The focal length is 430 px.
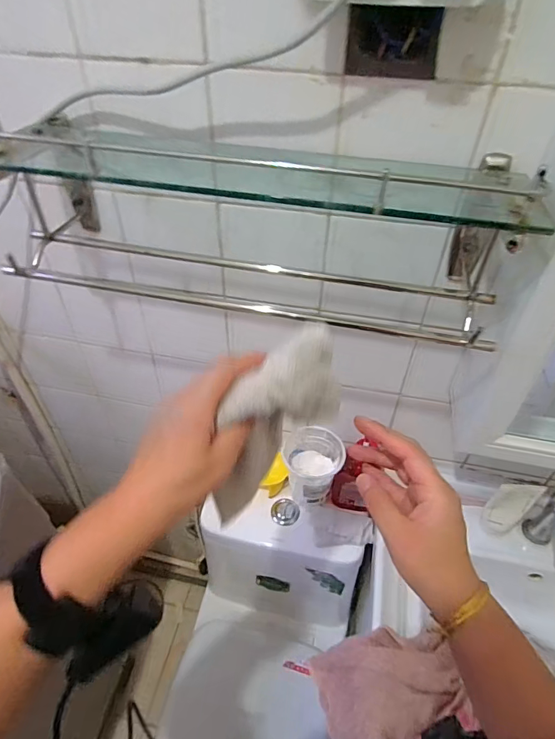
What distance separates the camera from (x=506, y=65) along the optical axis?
1.427ft

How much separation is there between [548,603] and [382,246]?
0.764 meters

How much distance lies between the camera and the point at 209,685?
3.008 ft

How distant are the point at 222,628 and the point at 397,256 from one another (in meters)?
0.873

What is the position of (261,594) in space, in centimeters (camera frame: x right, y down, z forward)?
(-3.7, 53.0, 101.6)

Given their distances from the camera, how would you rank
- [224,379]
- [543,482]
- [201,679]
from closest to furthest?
[224,379] < [543,482] < [201,679]

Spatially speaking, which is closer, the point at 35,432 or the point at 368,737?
the point at 368,737

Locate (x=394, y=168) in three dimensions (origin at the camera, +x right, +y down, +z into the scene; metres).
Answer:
(0.137, -0.237, 0.508)

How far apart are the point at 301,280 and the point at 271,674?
84.1 cm

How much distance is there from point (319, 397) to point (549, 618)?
84.8 cm

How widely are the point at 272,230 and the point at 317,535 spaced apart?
0.596 m

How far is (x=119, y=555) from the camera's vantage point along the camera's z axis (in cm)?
28.7

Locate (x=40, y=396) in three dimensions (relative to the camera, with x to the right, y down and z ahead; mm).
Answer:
(-551, 63, 1004)

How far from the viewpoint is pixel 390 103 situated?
47.1 cm

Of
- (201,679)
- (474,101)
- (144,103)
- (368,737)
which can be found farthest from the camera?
(201,679)

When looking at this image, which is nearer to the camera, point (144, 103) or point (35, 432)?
point (144, 103)

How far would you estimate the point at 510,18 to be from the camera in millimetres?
408

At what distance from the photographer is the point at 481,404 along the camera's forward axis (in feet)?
1.888

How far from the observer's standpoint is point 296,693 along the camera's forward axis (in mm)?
912

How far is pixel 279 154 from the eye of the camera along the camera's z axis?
53.2cm

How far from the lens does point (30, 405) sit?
104.3 centimetres

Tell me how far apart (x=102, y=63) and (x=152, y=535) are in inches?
20.62
